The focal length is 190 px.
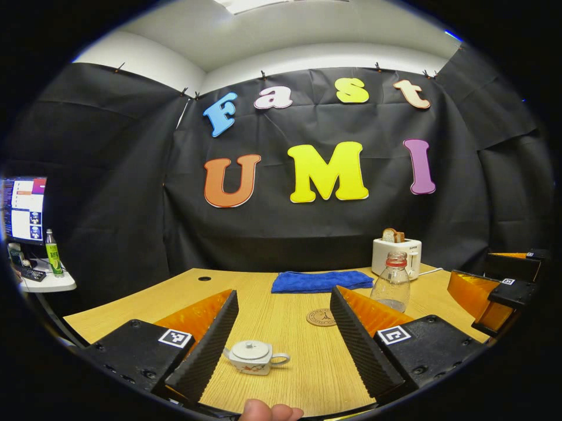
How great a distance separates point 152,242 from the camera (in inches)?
32.31

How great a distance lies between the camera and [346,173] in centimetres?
75.1

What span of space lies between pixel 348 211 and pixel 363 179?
0.174 metres

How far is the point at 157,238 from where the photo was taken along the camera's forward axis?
854 millimetres

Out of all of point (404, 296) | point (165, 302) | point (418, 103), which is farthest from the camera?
point (418, 103)

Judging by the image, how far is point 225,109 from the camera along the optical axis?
3.155 ft

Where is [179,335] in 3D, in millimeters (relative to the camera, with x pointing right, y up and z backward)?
(-51, -69, -61)

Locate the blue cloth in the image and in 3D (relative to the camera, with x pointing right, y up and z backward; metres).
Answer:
(321, 280), at (0.133, -0.267, -0.573)

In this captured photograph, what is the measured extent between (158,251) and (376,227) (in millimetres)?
1095

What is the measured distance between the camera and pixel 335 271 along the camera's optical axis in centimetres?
70.0

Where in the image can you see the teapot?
(254,358)

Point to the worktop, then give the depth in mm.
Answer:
[264, 304], 458 mm

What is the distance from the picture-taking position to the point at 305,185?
2.591ft

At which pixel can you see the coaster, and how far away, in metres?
(321, 317), 0.367 metres

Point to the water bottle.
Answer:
[393, 282]

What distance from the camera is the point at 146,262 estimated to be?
30.05 inches

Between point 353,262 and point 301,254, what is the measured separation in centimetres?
22.5

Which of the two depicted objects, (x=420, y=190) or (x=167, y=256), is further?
(x=167, y=256)

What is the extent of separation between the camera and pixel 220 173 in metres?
0.898

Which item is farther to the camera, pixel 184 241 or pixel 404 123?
pixel 184 241

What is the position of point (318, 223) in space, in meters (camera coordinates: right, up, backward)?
(0.155, -0.061, -0.753)

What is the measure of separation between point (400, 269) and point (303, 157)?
70.6 cm
